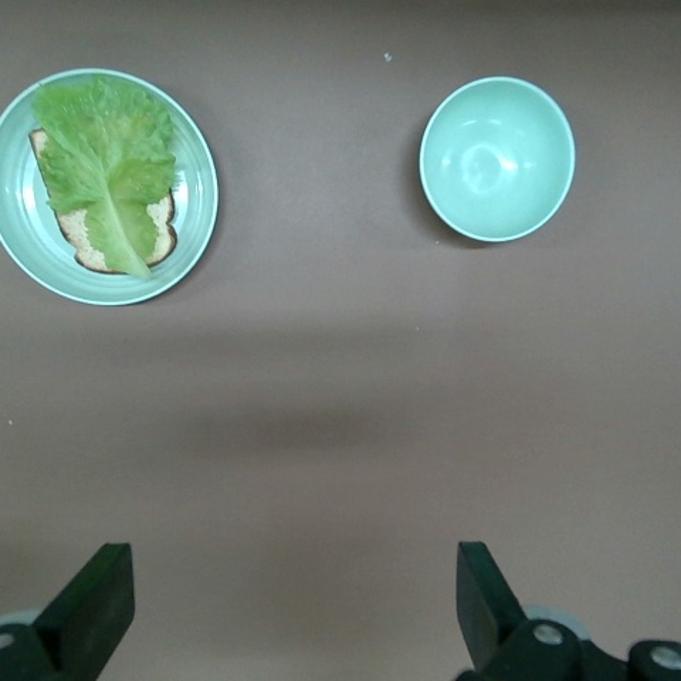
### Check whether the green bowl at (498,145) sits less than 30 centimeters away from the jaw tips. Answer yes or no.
No

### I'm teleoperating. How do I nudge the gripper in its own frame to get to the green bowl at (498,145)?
16.2 centimeters right, 21.5 centimeters up, 35.4 centimeters forward

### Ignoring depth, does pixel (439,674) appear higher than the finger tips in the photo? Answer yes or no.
No

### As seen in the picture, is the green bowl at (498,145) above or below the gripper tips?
Above

